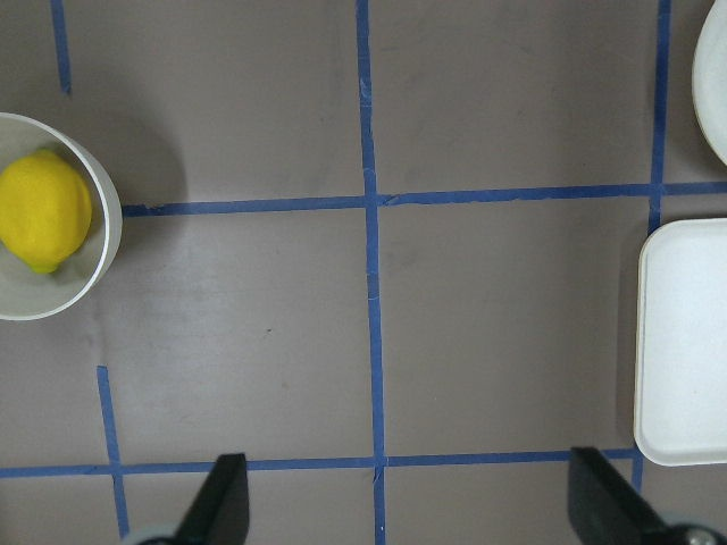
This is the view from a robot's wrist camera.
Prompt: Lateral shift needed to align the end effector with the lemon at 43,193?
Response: 25.2 cm to the left

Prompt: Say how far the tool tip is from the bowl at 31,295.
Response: around 39.0 cm

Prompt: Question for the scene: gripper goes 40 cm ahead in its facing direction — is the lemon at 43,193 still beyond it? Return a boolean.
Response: false

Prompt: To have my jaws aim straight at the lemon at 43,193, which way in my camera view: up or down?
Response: up

